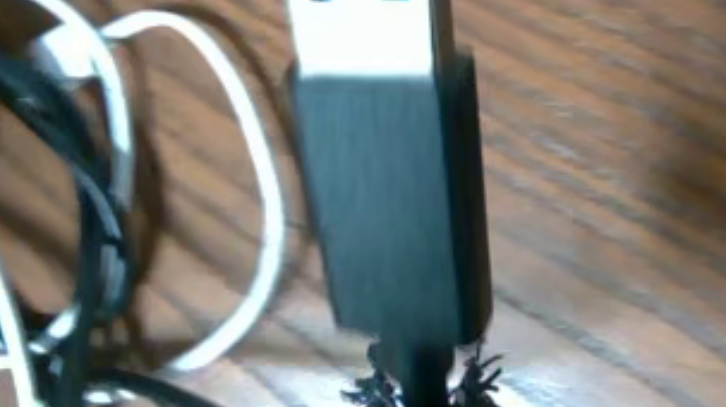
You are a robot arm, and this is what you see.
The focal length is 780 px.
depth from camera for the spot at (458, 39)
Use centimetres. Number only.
16.0

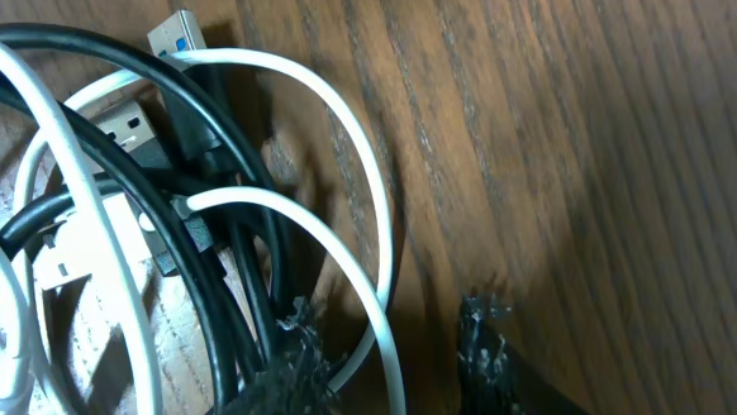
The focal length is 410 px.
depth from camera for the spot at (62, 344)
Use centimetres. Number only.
9.5

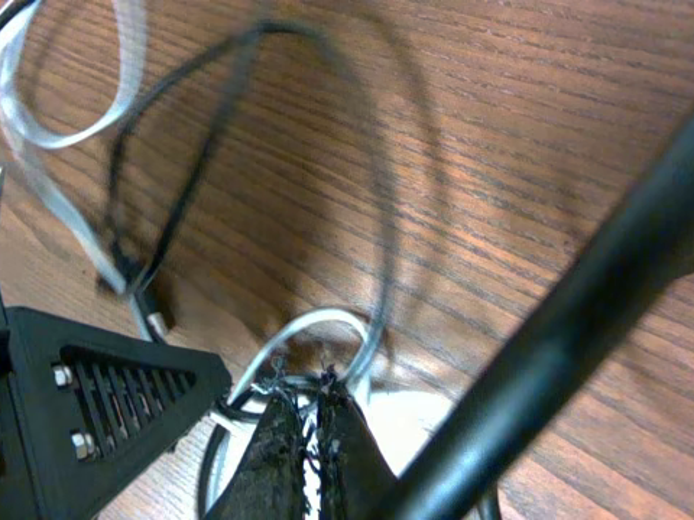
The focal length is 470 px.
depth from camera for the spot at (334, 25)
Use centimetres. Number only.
19.7

